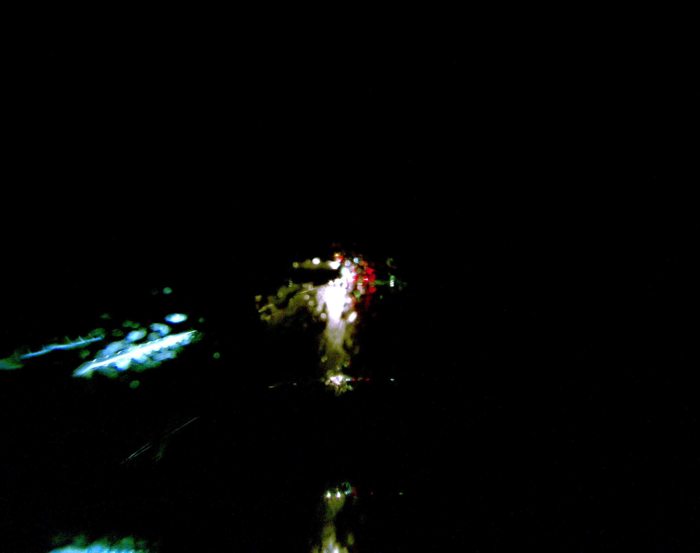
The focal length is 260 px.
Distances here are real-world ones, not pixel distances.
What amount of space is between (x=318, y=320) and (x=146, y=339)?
17.0 ft

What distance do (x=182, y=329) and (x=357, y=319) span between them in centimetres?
556

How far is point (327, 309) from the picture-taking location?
465 inches

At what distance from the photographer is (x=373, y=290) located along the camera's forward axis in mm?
24827

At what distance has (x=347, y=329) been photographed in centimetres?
742

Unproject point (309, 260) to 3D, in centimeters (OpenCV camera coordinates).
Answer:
(-435, -133, 2481)

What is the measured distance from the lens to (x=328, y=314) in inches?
409

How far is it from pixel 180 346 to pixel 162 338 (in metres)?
0.33

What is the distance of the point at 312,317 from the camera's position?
9.52m

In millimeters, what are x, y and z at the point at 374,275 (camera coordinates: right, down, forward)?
(1826, 80, 24514)

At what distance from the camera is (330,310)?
38.6 feet

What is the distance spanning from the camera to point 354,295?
2482cm

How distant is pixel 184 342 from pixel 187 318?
42 cm

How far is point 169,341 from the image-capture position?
4.11 metres

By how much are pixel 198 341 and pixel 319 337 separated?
9.90 ft

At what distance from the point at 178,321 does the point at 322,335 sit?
132 inches

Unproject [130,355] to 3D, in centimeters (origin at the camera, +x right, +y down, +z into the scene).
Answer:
(-345, 122, 402)

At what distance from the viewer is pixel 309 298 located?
24.8 metres
